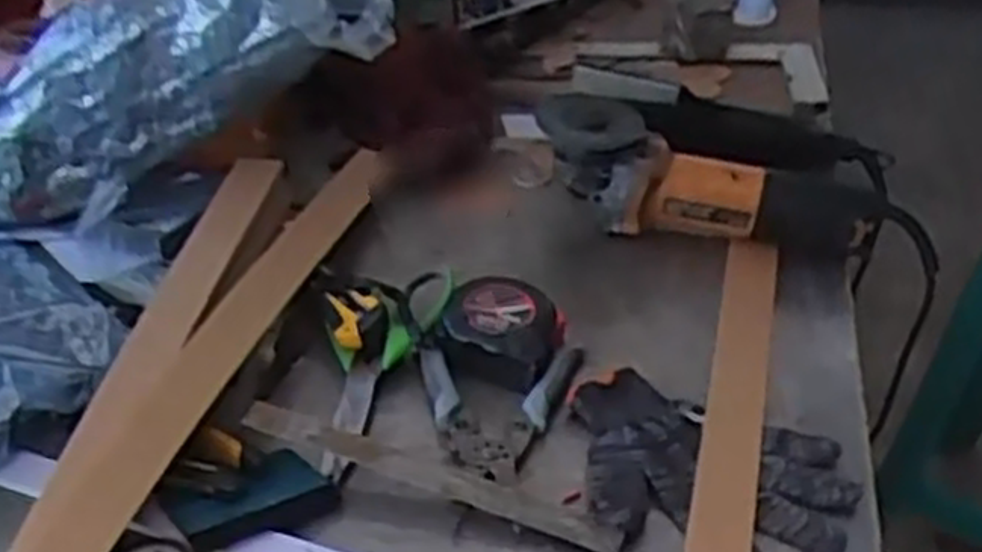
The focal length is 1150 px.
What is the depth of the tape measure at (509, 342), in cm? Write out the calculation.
Edge pixels: (438, 330), (565, 330)
Actual size ≈ 9.1 cm
Size in the image = 565 - 438 = 127 px
Depth = focal length × actual size / size in the image = 1150 × 9.1 / 127 = 82.4 cm
